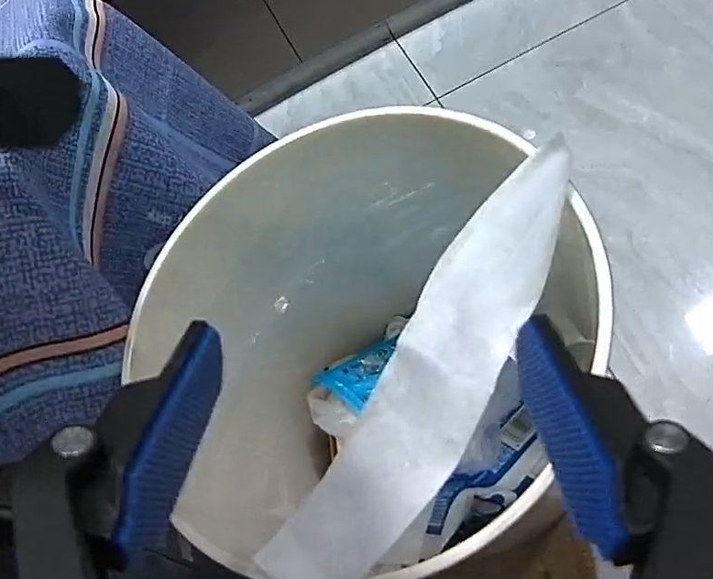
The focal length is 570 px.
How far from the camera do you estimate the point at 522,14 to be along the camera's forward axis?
884 millimetres

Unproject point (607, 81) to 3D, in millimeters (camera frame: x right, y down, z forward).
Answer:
(384, -303, 754)

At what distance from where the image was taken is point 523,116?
790mm

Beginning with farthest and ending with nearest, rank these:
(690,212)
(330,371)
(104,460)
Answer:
1. (690,212)
2. (330,371)
3. (104,460)

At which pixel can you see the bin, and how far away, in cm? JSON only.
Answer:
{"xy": [370, 115], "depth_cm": 23.3}

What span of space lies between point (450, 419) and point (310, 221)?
0.516 ft

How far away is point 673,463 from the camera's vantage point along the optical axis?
0.228 feet

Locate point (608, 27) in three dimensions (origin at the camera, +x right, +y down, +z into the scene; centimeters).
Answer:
(42.4, -42.2, 79.6)

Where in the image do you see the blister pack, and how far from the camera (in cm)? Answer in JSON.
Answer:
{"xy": [360, 366], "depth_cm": 32.4}

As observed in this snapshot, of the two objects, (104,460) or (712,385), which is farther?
(712,385)

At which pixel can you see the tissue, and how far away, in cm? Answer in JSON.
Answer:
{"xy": [462, 354], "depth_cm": 15.2}

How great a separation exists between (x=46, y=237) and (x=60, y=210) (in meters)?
0.032

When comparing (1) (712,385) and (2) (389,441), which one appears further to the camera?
(1) (712,385)

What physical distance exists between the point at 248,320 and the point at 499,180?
0.484 feet

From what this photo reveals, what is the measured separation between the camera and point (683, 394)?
1.775 ft

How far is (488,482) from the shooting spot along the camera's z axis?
10.06 inches

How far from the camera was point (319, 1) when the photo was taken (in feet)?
2.873

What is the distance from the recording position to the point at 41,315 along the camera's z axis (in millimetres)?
197

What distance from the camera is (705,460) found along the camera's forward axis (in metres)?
0.069

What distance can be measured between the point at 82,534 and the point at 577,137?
79.9 cm
